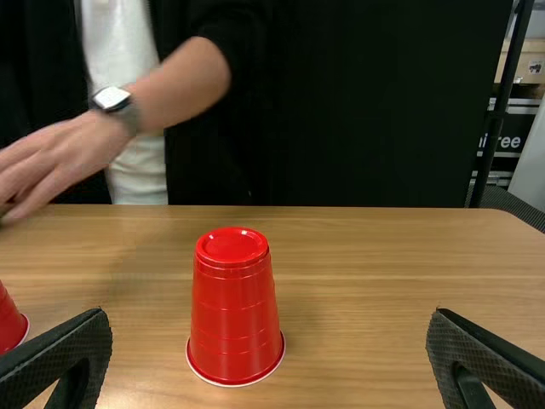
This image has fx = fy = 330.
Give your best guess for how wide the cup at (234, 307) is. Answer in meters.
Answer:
Around 0.075 m across.
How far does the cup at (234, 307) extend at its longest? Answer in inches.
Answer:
My estimate is 5.5 in.
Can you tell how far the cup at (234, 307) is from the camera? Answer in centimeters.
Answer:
The camera is 26.8 cm from the cup at (234, 307).
